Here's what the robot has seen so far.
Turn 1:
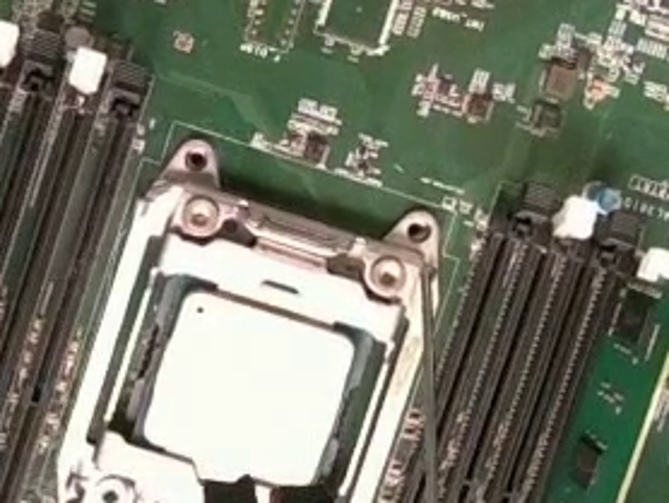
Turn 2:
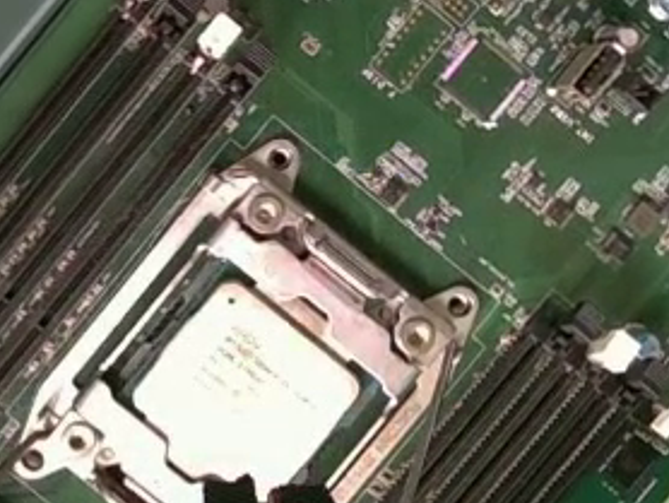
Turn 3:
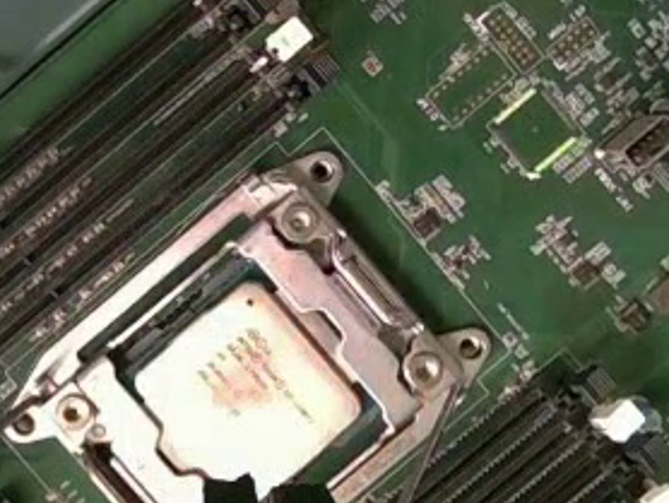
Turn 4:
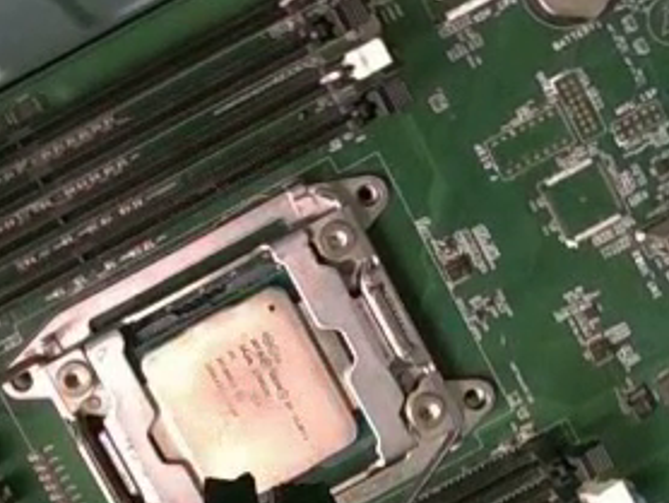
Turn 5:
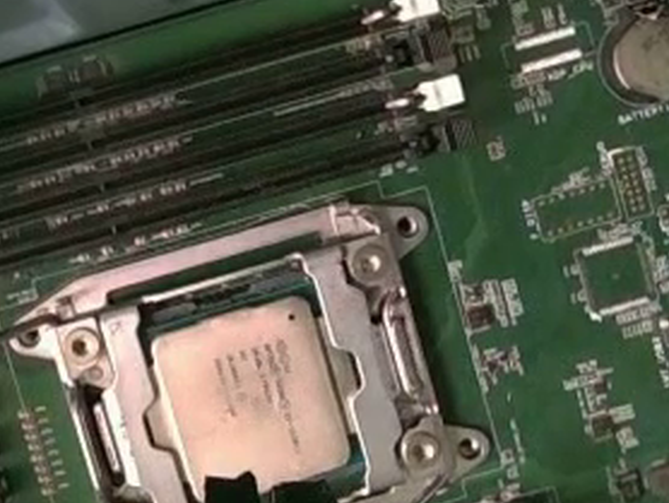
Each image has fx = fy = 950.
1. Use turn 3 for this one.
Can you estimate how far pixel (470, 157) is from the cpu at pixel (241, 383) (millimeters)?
76
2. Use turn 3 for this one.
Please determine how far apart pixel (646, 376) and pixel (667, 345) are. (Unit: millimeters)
9
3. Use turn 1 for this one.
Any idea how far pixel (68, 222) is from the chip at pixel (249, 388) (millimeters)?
58
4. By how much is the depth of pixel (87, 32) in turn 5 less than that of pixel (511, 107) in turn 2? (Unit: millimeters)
31
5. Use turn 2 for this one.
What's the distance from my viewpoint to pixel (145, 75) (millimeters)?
216
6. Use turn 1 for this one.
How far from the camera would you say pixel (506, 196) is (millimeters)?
235
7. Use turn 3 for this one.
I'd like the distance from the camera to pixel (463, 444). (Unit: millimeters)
240
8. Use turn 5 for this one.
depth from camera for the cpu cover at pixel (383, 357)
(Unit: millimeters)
228
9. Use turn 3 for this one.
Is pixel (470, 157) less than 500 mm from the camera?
yes
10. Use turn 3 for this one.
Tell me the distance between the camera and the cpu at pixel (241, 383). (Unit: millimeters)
225
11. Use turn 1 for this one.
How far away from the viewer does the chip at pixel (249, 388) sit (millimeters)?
225
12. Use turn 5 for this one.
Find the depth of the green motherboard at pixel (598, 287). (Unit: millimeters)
240
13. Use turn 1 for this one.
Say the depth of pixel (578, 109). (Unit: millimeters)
236
